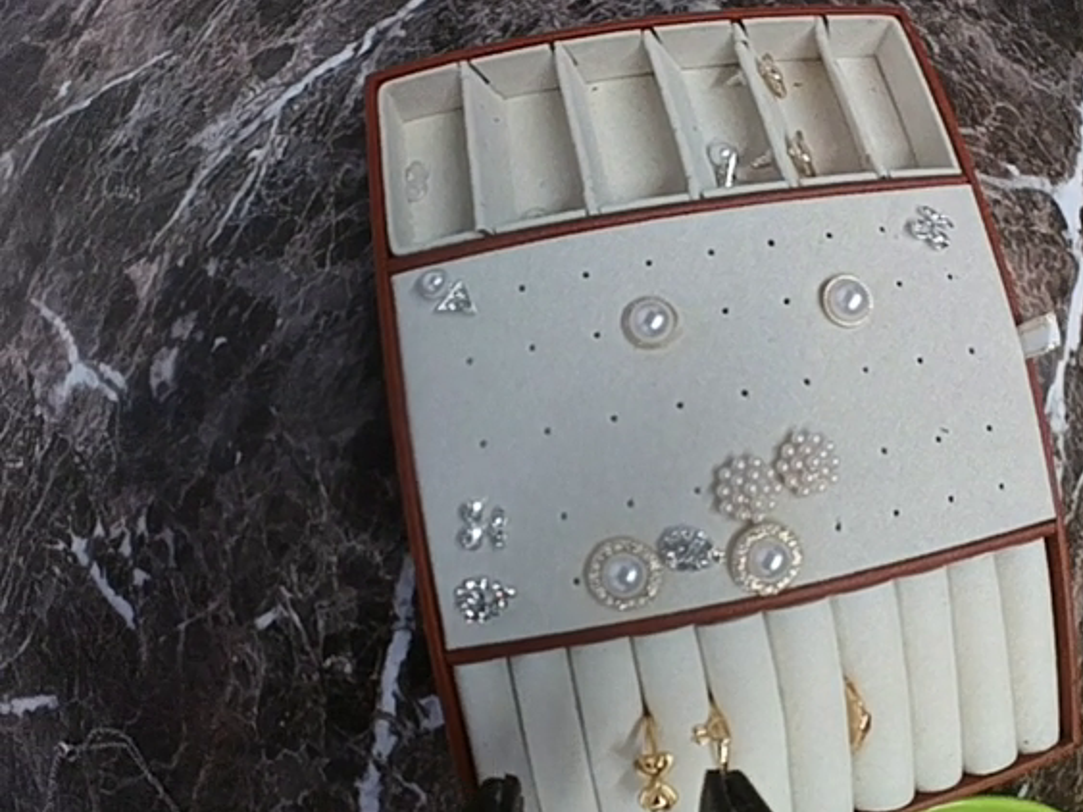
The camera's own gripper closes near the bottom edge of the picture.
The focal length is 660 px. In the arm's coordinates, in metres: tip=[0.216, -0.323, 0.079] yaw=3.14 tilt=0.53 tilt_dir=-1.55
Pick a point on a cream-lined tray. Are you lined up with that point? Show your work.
Cream-lined tray: at (724, 460)
Going straight down, the gripper lands at: (616, 722)
Gap right in the picture ≈ 0.024 m
Gap up in the picture ≈ 0.056 m
Picture right, in the arm's axes = (cos(yaw), sin(yaw)) = (cos(3.14), sin(3.14)) = (-1.000, 0.002)
Picture up, in the arm's axes = (-sin(yaw), cos(yaw)) = (-0.002, -1.000)
Move = gap right × picture right + gap up × picture up = 0.024 × (-1.000, 0.002) + 0.056 × (-0.002, -1.000) = (-0.024, -0.056) m
Goal = tip + move = (0.216, -0.323) + (-0.024, -0.056) = (0.192, -0.379) m
Length of the move = √((-0.024)² + (-0.056)²) = 0.061 m
Lined up (within 0.02 m)? 0.061 ≥ 0.02, so no
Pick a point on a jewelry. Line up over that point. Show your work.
Jewelry: at (766, 555)
Going straight down, the gripper lands at: (616, 722)
Gap right in the picture ≈ 0.033 m
Gap up in the picture ≈ 0.036 m
Picture right, in the arm's axes = (cos(yaw), sin(yaw)) = (cos(3.14), sin(3.14)) = (-1.000, 0.002)
Picture up, in the arm's axes = (-sin(yaw), cos(yaw)) = (-0.002, -1.000)
Move = gap right × picture right + gap up × picture up = 0.033 × (-1.000, 0.002) + 0.036 × (-0.002, -1.000) = (-0.033, -0.036) m
Goal = tip + move = (0.216, -0.323) + (-0.033, -0.036) = (0.183, -0.359) m
Length of the move = √((-0.033)² + (-0.036)²) = 0.049 m
Lined up already (within 0.02 m)? 0.049 ≥ 0.02, so no
